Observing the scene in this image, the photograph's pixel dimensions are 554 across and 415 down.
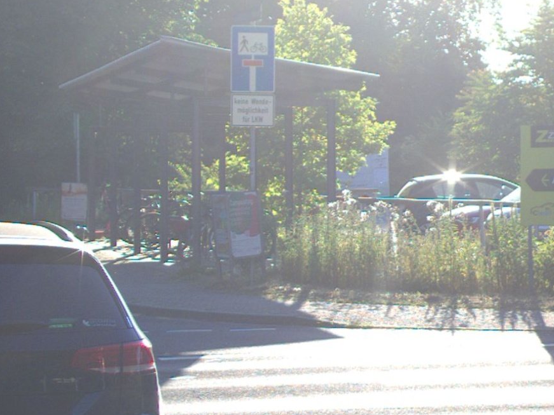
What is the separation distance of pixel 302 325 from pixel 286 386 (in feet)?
20.0

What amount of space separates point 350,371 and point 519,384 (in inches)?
87.5

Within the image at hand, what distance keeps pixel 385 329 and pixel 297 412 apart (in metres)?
8.11

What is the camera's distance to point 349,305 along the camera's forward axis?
27.2 metres

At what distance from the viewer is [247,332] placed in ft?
82.3

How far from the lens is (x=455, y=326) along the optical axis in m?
24.5

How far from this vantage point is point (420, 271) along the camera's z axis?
1141 inches

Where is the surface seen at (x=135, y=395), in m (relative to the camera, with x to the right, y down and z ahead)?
(-0.59, 0.77, 9.07)

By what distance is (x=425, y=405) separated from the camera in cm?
1680

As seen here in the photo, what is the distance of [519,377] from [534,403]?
2.18 meters

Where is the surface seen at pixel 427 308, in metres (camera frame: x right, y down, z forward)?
(1.81, 1.21, 26.21)

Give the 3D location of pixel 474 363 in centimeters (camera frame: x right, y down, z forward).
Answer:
(188, 147, 2063)

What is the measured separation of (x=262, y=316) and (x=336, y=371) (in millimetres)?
5737

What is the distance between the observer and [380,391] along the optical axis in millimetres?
17876

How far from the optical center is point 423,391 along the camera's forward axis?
58.2 ft

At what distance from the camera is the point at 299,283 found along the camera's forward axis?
31301mm

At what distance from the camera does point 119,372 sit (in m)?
9.03
